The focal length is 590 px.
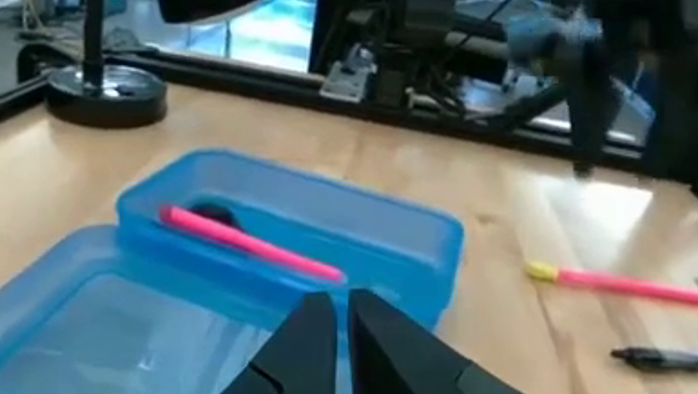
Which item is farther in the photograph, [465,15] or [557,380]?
[465,15]

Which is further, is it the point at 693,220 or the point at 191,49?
the point at 191,49

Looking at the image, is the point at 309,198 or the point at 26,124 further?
the point at 26,124

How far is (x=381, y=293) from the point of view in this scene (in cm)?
41.4

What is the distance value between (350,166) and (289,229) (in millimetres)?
172

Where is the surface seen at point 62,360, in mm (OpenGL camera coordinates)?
(-149, -85, -288)

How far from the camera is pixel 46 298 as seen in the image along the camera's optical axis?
1.042 ft

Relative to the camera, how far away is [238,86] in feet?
2.575

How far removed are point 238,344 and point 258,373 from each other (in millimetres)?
272

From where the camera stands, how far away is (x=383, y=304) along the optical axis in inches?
3.94

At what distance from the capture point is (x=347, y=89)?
80.4cm

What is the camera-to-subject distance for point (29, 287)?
1.043ft

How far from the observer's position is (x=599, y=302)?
1.521ft

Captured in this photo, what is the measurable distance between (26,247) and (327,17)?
94.9 cm

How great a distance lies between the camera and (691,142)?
2.463ft

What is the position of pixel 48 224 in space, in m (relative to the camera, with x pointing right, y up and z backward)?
(-0.222, -0.020, -0.409)

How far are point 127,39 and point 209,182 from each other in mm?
475
